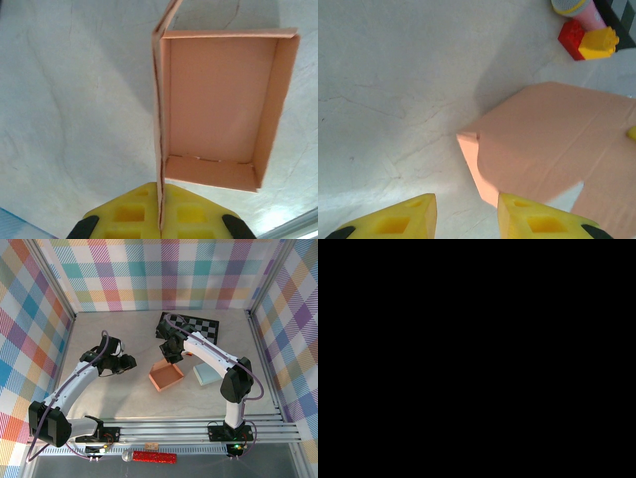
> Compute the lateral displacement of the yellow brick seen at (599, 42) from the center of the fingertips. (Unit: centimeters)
20.2 right
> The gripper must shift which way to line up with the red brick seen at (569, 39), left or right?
right
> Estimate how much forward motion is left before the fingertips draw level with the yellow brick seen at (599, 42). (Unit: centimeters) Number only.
26.3
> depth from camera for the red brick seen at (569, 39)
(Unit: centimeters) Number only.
31.9
